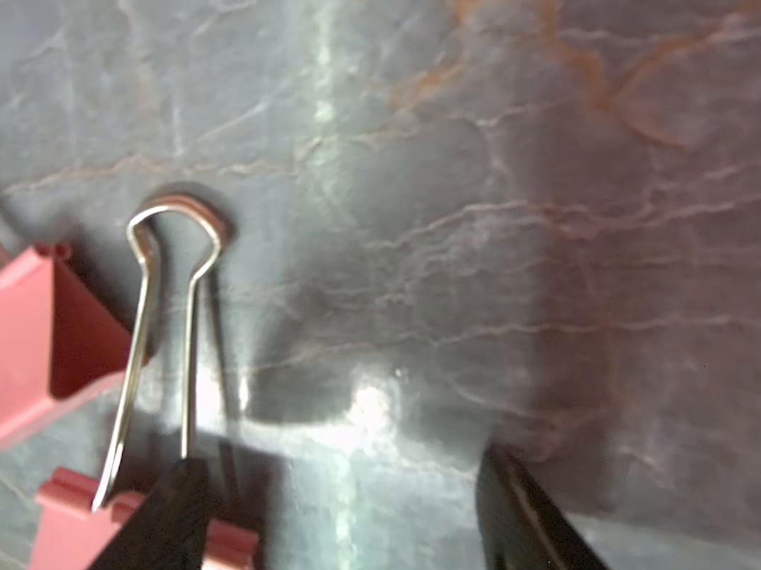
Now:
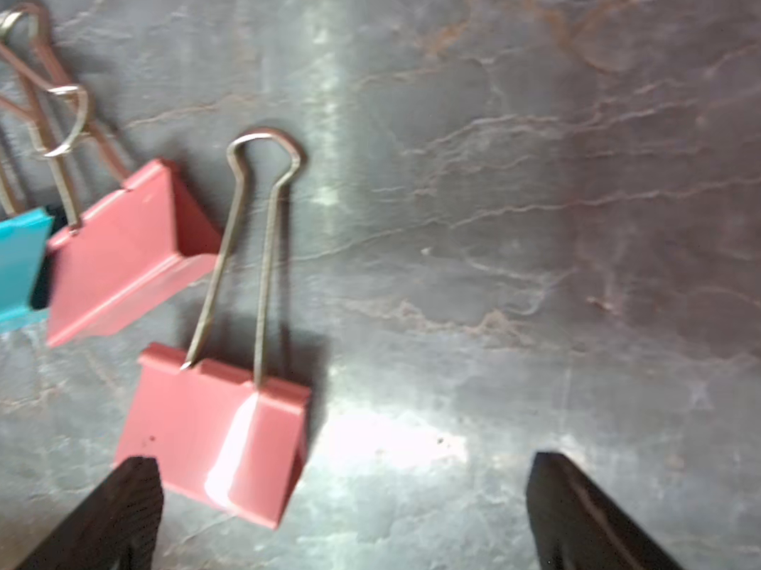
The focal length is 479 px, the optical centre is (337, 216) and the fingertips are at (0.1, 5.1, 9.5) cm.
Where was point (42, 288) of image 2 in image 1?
out of view
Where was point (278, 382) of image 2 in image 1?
[218, 524]
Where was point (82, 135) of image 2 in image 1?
out of view
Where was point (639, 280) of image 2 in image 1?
[694, 430]
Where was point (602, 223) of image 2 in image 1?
[646, 354]
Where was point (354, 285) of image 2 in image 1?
[307, 408]
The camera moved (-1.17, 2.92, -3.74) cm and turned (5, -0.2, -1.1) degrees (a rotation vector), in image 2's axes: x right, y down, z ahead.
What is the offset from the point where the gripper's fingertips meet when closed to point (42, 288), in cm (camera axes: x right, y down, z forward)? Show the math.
In image 1: out of view, so can't triangulate
Depth ≈ 14.7 cm
Right of the camera = (x - centre x) · depth / focal length = (42 - 337) · 14.7 / 479 = -9.1 cm
Down from the camera = (y - centre y) · depth / focal length = (288 - 216) · 14.7 / 479 = 2.2 cm
Offset = (right, down, depth) - fingertips = (-9.1, 2.2, 14.7) - (0.1, 5.1, 9.5) = (-9.2, -2.9, 5.2) cm
Between the fingers? no
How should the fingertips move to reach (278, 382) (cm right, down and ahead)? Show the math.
In image 1: (218, 524)
Lens distortion: small
With the camera's turn undone = (218, 524) rotated by (-5, 0.2, 1.1) degrees = (206, 584)
Disparity in y = 584 - 382 = 202 px
Pixels from centre = 584 - 216 = 368 px
Depth = (focal length · move down - pixels from centre · move ahead) / disparity = (479 · 2.92 - 368 · (-3.74)) / 202 = (1398.68 - (-1376.32)) / 202 = 2775 / 202 = 13.7 cm
Right of the camera ≈ -1.7 cm
Down from the camera ≈ 4.5 cm
Offset = (right, down, depth) - fingertips = (-1.7, 4.5, 13.7) - (0.1, 5.1, 9.5) = (-1.8, -0.6, 4.2) cm
Between the fingers? no
